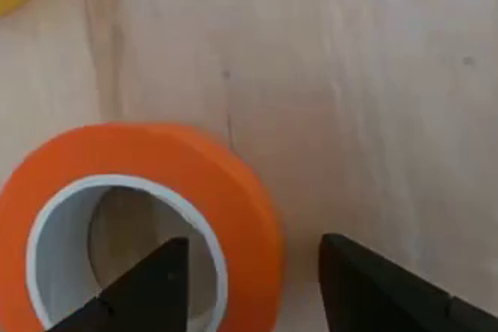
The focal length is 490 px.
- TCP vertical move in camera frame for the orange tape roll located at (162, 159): up
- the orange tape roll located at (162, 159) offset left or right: 1.9 cm to the left
